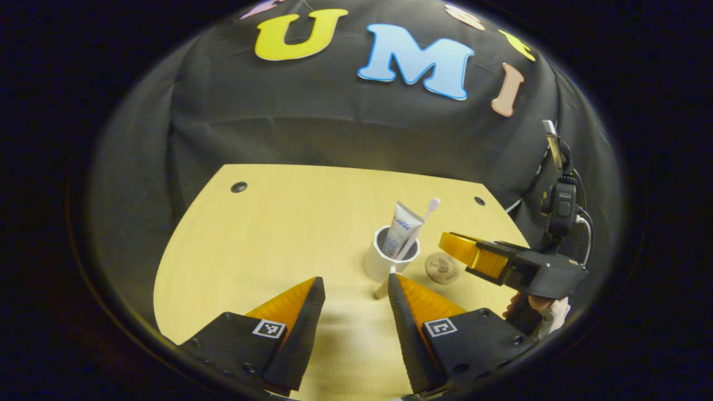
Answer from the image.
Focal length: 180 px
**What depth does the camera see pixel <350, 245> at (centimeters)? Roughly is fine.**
41 cm

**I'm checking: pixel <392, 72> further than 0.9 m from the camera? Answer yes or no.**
no

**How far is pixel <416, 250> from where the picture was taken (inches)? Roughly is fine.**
11 in

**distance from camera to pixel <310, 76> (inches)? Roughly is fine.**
16 in

